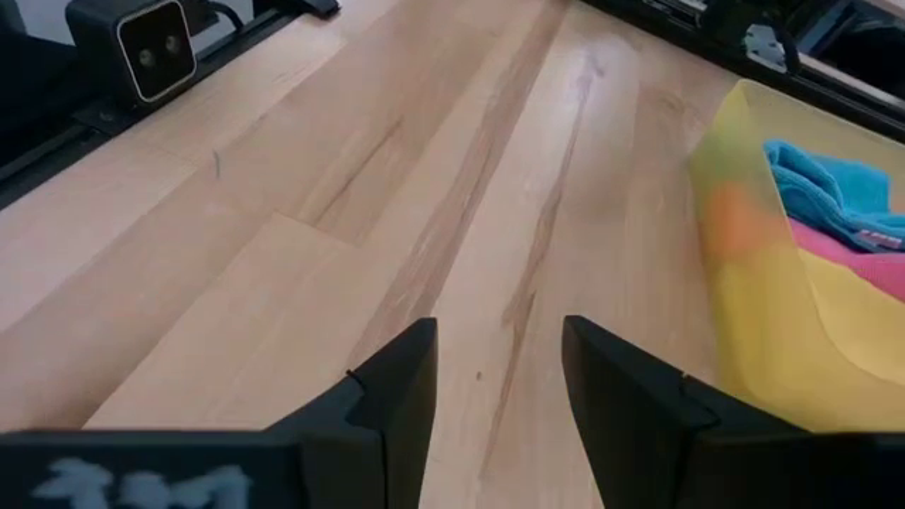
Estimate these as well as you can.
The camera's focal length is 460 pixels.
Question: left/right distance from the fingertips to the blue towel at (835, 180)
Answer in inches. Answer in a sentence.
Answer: I need to move sideways to line up with the blue towel at (835, 180), and the move is 10.6 inches to the right.

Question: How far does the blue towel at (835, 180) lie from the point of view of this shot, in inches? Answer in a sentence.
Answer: The blue towel at (835, 180) sits 13.3 inches from the camera.

